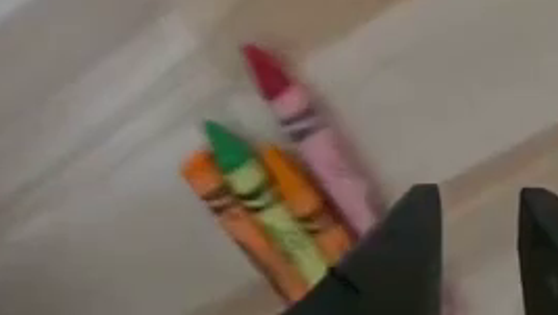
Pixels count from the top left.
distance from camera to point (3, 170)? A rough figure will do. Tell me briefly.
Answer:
Looks like 19 cm.
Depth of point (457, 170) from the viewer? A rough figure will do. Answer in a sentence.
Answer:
It's about 16 cm away.
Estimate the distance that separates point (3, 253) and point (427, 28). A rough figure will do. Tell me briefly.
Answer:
approx 13 cm
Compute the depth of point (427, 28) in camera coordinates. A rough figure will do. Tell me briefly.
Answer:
Somewhere near 15 cm.
